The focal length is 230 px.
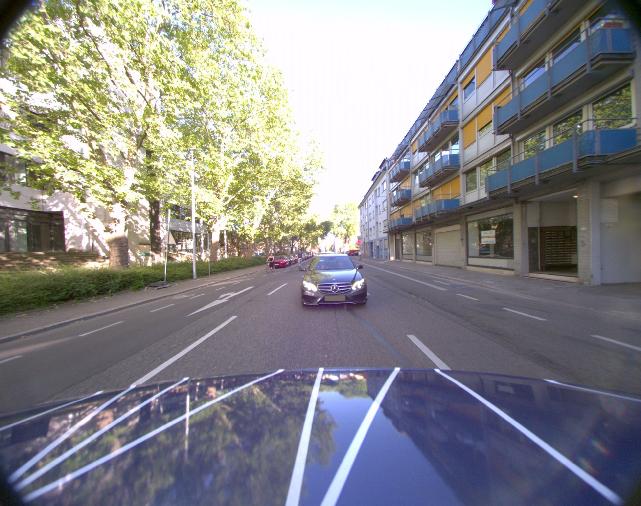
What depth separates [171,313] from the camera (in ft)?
23.1

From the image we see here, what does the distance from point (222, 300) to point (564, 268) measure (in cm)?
1474

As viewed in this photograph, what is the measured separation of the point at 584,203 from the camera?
7376 millimetres

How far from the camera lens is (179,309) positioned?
24.8 ft

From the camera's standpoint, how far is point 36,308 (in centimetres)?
693

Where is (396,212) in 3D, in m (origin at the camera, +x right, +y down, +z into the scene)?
(9.09, -5.25, 27.48)

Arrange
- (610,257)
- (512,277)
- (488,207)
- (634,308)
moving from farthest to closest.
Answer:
(488,207) > (512,277) > (610,257) > (634,308)

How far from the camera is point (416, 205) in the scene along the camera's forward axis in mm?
21249

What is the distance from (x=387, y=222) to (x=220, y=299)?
83.5ft

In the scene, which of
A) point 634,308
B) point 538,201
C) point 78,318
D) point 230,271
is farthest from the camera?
point 230,271

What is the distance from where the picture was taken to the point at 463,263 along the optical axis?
14.1m

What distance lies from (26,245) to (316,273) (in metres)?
23.9

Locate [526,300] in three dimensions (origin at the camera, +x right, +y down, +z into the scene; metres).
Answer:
(6.37, 1.40, 7.00)

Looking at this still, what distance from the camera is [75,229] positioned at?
17.3 m

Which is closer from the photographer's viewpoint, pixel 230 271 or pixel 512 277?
pixel 512 277

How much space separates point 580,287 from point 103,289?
17449 millimetres

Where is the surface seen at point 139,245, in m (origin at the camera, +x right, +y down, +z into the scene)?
(-16.38, -0.94, 20.26)

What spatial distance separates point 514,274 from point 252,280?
562 inches

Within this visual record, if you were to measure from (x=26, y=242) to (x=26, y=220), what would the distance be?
1629 mm

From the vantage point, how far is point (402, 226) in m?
22.1

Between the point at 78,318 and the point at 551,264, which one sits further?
the point at 551,264

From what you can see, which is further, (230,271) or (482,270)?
(230,271)

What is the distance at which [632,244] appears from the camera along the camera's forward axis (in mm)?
7350
